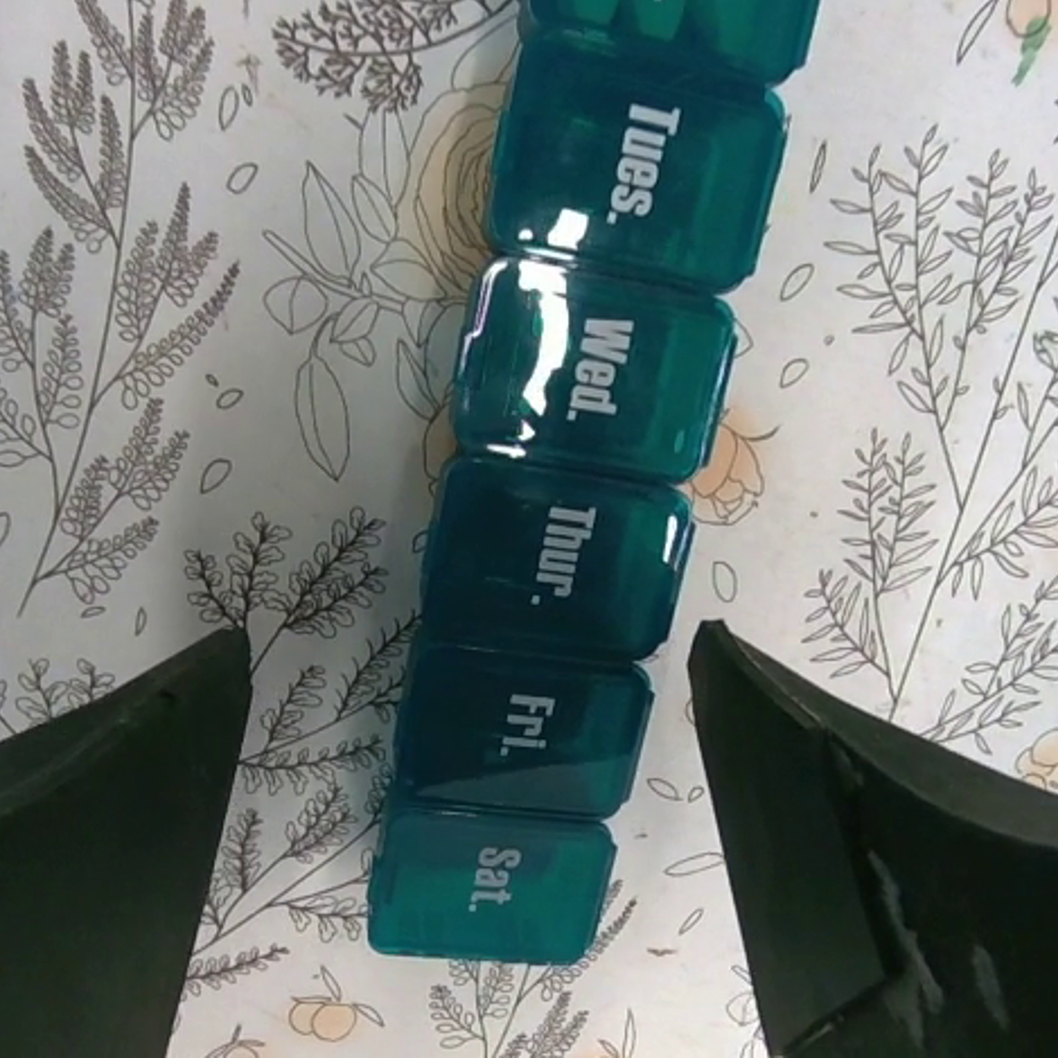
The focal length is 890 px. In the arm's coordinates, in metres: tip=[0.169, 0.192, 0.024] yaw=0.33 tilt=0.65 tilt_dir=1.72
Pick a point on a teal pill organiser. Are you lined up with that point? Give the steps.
Teal pill organiser: pixel (589, 371)
Going straight down, the gripper lands at: (468, 640)
Offset right in the image ≈ 0.016 m
Offset up in the image ≈ 0.045 m
Image right, in the arm's axes = (cos(yaw), sin(yaw)) = (cos(0.33), sin(0.33)) = (0.946, 0.324)
Image up, in the arm's axes = (-sin(yaw), cos(yaw)) = (-0.324, 0.946)
Move = offset right × image right + offset up × image up = 0.016 × (0.946, 0.324) + 0.045 × (-0.324, 0.946) = (0.001, 0.048) m
New position = tip + move = (0.169, 0.192) + (0.001, 0.048) = (0.170, 0.240) m
Distance to move = √(0.001² + 0.048²) = 0.048 m
Lined up (within 0.02 m)? 0.048 ≥ 0.02, so no
